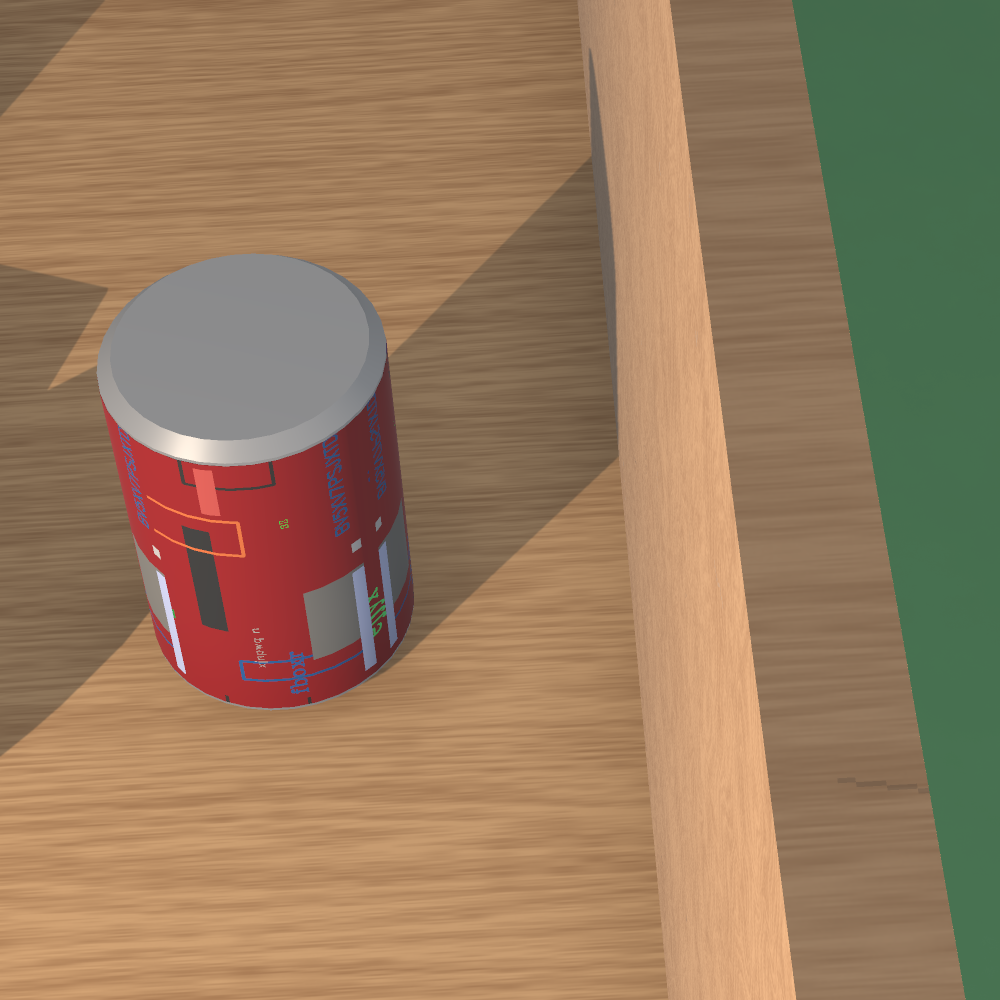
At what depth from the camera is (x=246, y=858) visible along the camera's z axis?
71.2cm

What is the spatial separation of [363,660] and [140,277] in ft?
0.605

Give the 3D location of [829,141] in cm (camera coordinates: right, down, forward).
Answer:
(24.3, -26.4, 198.3)

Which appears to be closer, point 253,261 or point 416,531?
point 253,261

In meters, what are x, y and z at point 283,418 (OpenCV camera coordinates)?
(-0.054, -0.020, 0.665)

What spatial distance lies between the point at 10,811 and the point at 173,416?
5.13 inches

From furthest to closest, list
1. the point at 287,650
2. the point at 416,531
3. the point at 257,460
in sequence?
1. the point at 416,531
2. the point at 287,650
3. the point at 257,460

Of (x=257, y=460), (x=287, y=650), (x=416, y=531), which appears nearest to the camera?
(x=257, y=460)

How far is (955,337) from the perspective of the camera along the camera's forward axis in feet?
6.057

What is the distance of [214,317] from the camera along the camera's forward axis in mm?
689

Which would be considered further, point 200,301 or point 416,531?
point 416,531

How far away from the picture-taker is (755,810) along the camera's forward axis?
365mm

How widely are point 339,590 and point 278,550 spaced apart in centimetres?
2.8

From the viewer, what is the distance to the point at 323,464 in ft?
2.203

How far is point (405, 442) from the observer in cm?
80.6

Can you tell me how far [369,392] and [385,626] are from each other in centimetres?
8.8

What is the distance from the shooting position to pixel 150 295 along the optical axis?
0.695 metres

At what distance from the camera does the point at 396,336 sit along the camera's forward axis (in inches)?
32.89

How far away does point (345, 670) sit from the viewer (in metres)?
0.734

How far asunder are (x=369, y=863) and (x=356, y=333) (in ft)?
0.461

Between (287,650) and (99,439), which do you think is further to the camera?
(99,439)

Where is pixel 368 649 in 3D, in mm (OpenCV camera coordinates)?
(-36, 41, 735)
